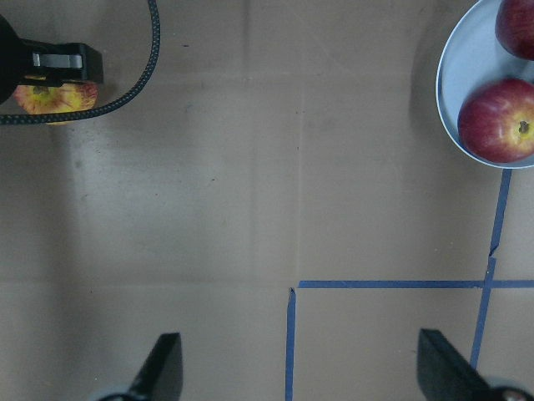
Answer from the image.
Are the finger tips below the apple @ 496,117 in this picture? yes
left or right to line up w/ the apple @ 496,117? right
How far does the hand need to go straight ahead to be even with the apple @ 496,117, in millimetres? 197 mm
